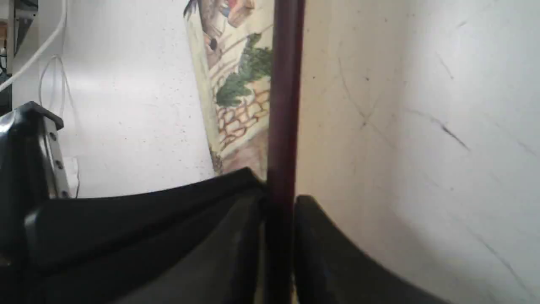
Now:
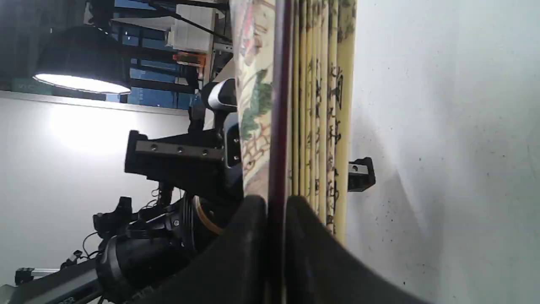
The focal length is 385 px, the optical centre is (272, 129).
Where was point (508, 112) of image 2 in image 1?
[315, 19]
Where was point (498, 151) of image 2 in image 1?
[307, 73]
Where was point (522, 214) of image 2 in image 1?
[337, 147]
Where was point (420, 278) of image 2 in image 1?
hidden
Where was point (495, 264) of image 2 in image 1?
hidden
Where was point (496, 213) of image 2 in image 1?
[309, 152]
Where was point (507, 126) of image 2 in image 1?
[315, 38]
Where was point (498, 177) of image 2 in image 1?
[308, 105]
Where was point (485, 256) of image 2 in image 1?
hidden
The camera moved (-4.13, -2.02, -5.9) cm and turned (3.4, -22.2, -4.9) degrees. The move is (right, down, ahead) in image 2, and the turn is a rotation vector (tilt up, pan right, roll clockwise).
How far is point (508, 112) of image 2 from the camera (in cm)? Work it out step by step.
Match in image 1: (315, 19)
Lens distortion: small
Without the rotation = (315, 19) rotated by (-3.4, 22.2, 4.9) degrees = (489, 42)
Parallax in y = 42 - 112 = -70 px
Pixels from centre = 42 - 129 = -87 px
Depth = (focal length * move down - pixels from centre * move ahead) / parallax = (385 * (-2.02) - (-87) * (-5.9)) / (-70) = (-777.7 - 513.3) / (-70) = -1291 / (-70) = 18.4 cm
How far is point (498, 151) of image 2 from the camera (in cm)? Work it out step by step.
Match in image 1: (307, 73)
Lens distortion: small
Without the rotation = (307, 73) rotated by (-3.4, 22.2, 4.9) degrees = (475, 101)
Parallax in y = 101 - 151 = -50 px
Pixels from centre = 101 - 129 = -28 px
Depth = (focal length * move down - pixels from centre * move ahead) / parallax = (385 * (-2.02) - (-28) * (-5.9)) / (-50) = (-777.7 - 165.2) / (-50) = -942.9 / (-50) = 18.9 cm
